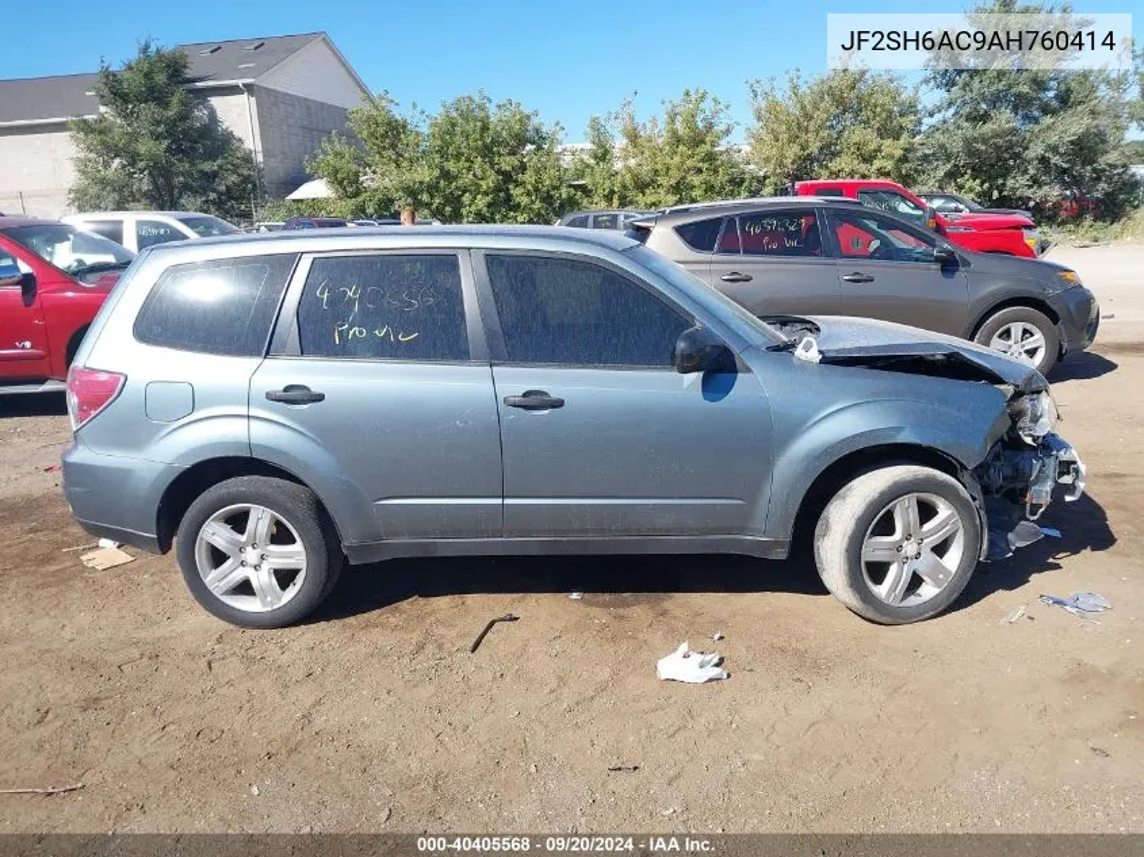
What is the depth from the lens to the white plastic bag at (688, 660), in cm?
377.9
